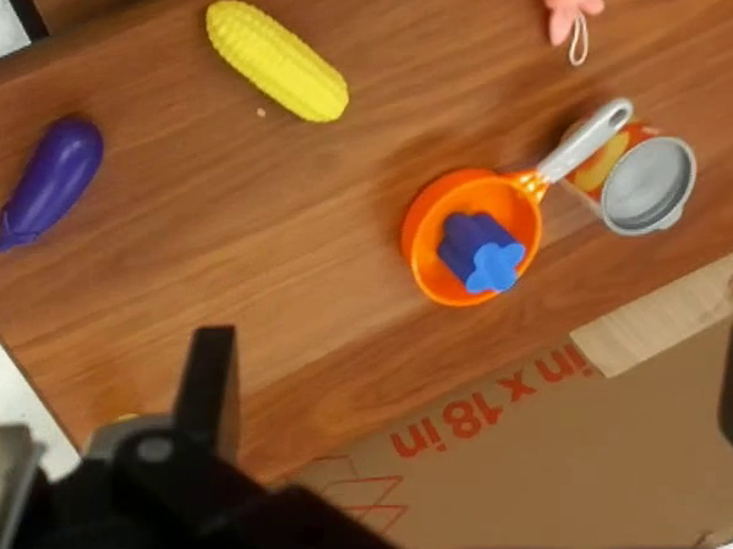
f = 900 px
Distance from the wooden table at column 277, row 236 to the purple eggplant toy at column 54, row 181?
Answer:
13.9 cm
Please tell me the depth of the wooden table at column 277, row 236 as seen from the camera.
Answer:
54.3 cm
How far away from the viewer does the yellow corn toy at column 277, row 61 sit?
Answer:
44.7 cm
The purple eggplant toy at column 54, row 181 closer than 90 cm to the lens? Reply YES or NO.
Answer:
YES
